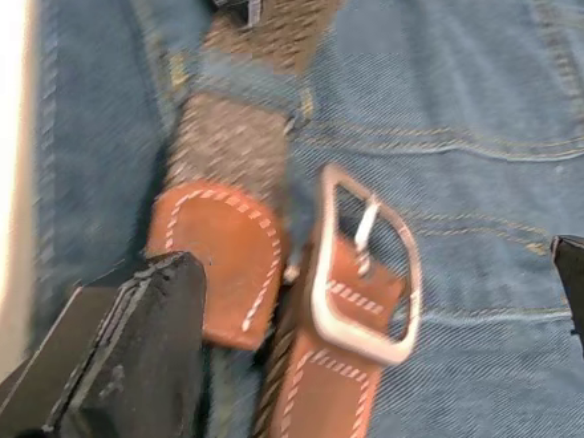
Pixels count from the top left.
Q1. Tell me the distance from the viewpoint to the buckle located at (365,264). Tell me briefly.
A1. Estimated at 13.1 centimetres.

Q2. Tell me the distance from the viewpoint to the point at (231,73). Tell me briefly.
A2. Estimated at 15.1 centimetres.

Q3. Tell me the distance from the viewpoint to the point at (32,327). Tell me briefly.
A3. Estimated at 10.8 centimetres.

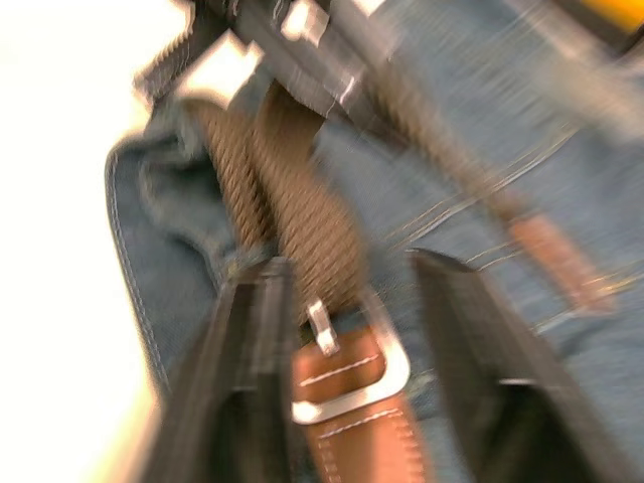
Q4. Tell me the distance from the viewpoint to the point at (338,218). Tell me briefly.
A4. Estimated at 13.7 centimetres.

Q5. Tell me the distance from the viewpoint to the buckle located at (386,378). Tell me briefly.
A5. Estimated at 13.4 centimetres.

Q6. Tell me the distance from the viewpoint to the point at (602,356). Tell me briefly.
A6. Estimated at 17.5 centimetres.

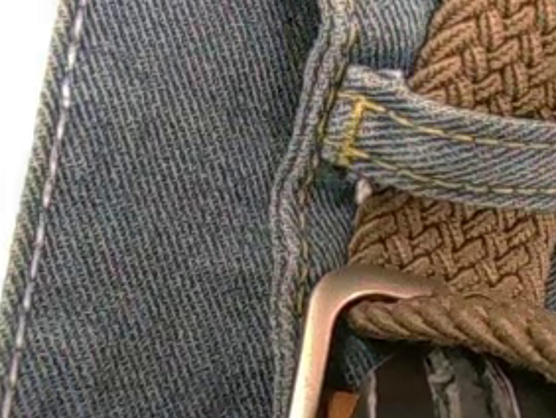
Q7. Tell me the distance from the viewpoint to the silver buckle located at (318,351). Tell me briefly.
A7. Estimated at 9.1 centimetres.

Q8. Tell me the distance from the viewpoint to the point at (505,211). Tell me briefly.
A8. Estimated at 9.7 centimetres.

Q9. Tell me the distance from the viewpoint to the point at (476,373). Tell me briefly.
A9. Estimated at 7.6 centimetres.

